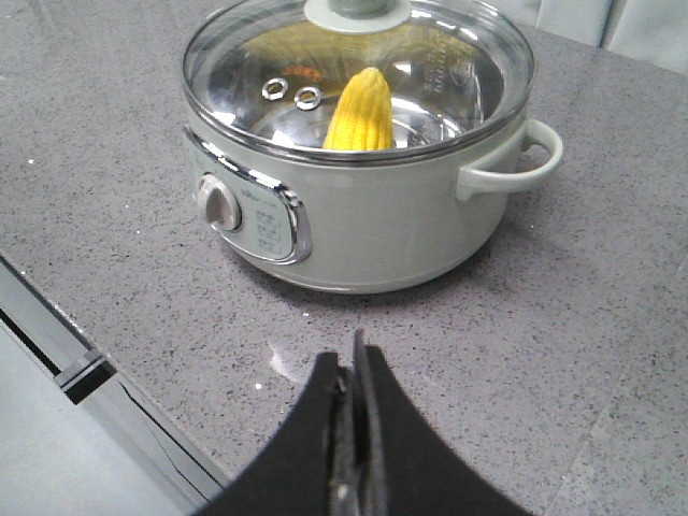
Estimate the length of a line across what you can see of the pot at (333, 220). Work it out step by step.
Real span ≈ 23.4 cm
Edge pixels: (186, 146), (562, 146)
Span in pixels = 562 − 186 = 376 px
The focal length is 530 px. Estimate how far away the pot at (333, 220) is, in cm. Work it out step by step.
Depth = focal length × real span ÷ span in pixels = 530 × 23.4 ÷ 376 = 33.0 cm
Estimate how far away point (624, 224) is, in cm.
44.7
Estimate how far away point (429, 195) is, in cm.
30.9
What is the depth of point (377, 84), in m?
0.420
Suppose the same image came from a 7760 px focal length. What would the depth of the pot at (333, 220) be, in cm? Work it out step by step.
Depth = focal length × real span ÷ span in pixels = 7760 × 23.4 ÷ 376 = 482.9 cm
